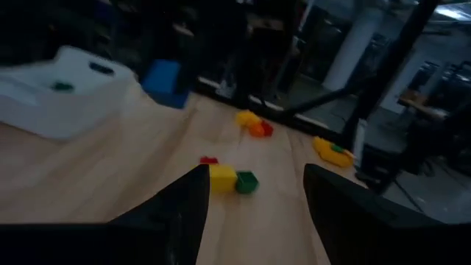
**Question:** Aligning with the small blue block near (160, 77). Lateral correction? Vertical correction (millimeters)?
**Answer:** 74 mm left, 32 mm up

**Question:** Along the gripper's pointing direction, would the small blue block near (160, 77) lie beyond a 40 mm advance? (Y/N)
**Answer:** Y

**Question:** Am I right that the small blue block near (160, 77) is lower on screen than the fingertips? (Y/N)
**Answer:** N

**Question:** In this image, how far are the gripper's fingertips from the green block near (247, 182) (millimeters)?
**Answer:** 285 mm

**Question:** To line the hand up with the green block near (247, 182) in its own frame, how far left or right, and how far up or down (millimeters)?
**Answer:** 6 mm right, 151 mm down

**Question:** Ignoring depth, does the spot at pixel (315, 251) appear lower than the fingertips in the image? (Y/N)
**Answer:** Y

